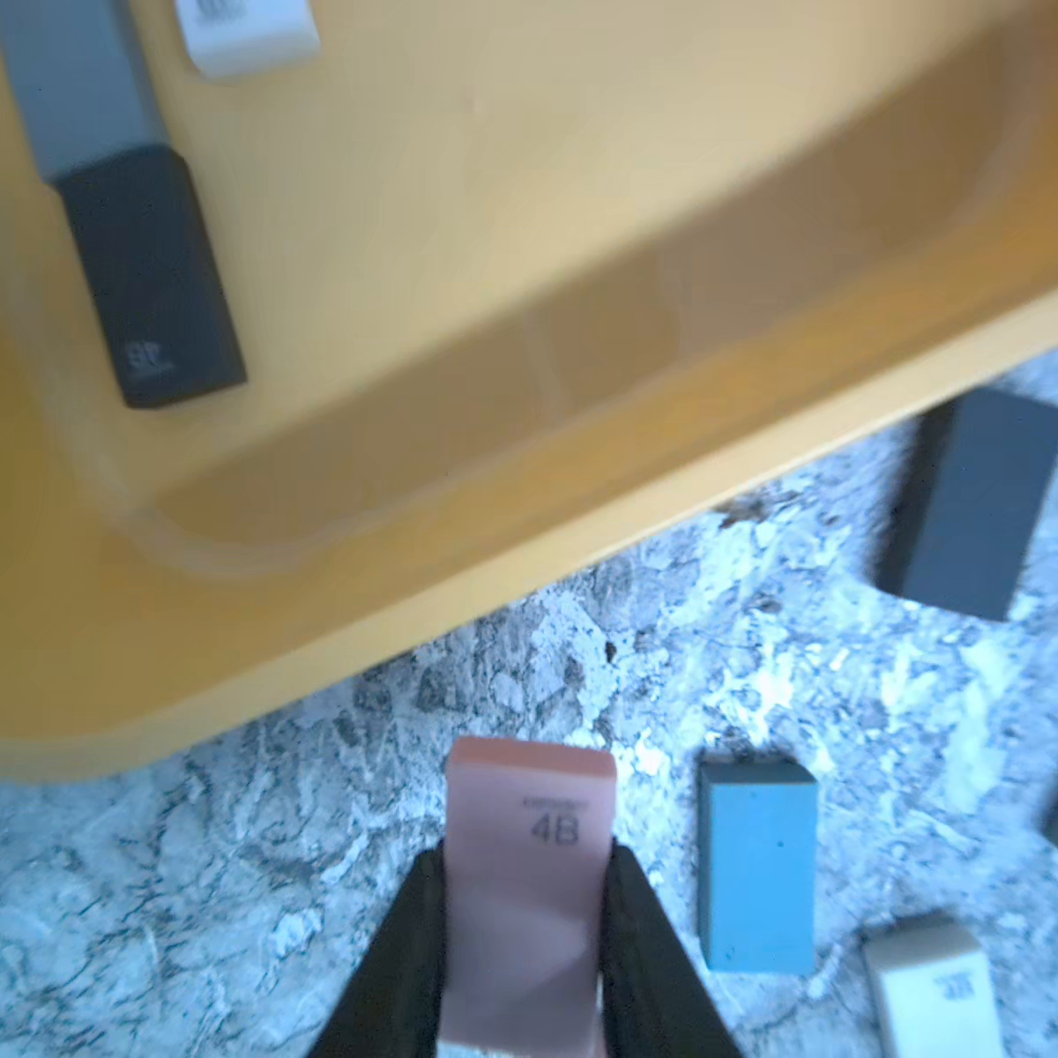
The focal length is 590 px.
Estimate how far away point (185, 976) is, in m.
0.153
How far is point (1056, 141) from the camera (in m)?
0.115
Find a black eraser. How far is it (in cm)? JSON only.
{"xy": [152, 275], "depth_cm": 12.0}
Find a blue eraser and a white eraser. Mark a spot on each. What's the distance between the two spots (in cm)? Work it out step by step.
Blue eraser: at (758, 865), depth ≈ 13.4 cm
White eraser: at (242, 37), depth ≈ 11.4 cm
Gap in the image plane ≈ 19.3 cm
Depth gap = 13.4 − 11.4 = 2.0 cm
Straight-line distance = √(gap in the image plane² + depth gap²) = √(19.3² + 2.0²) = 19.4 cm
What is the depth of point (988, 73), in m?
0.118
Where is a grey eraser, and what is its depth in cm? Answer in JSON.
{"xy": [78, 81], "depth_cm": 11.6}
